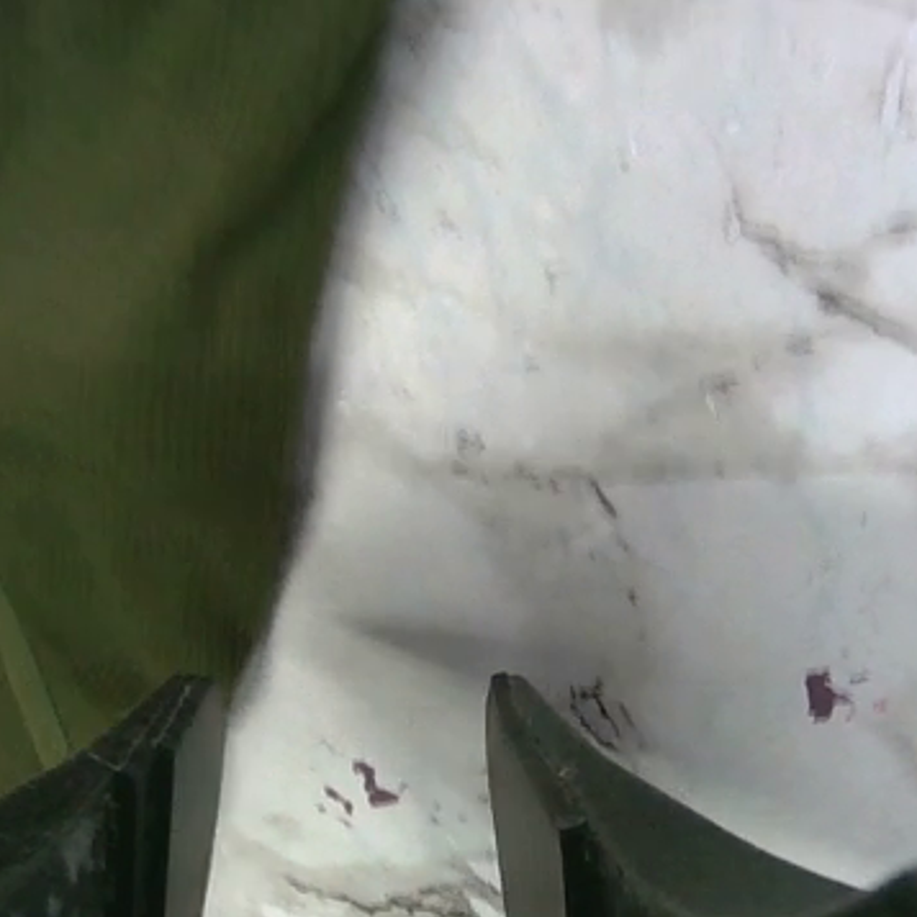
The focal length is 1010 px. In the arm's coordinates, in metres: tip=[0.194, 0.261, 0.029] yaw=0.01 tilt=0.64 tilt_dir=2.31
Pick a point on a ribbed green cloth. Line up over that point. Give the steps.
Ribbed green cloth: at (114, 127)
Spot straight below the gripper: (410, 646)
Gap right in the picture ≈ -0.039 m
Gap up in the picture ≈ 0.078 m
Picture right, in the arm's axes = (cos(yaw), sin(yaw)) = (cos(0.01), sin(0.01)) = (1.000, 0.010)
Picture up, in the arm's axes = (-sin(yaw), cos(yaw)) = (-0.010, 1.000)
Move = gap right * picture right + gap up * picture up = -0.039 * (1.000, 0.010) + 0.078 * (-0.010, 1.000) = (-0.040, 0.078) m
Target = tip + move = (0.194, 0.261) + (-0.040, 0.078) = (0.154, 0.339) m
Distance to move = sqrt((-0.040)^2 + 0.078^2) = 0.088 m
Lined up before moving (within 0.02 m)? 0.088 >= 0.02, so no
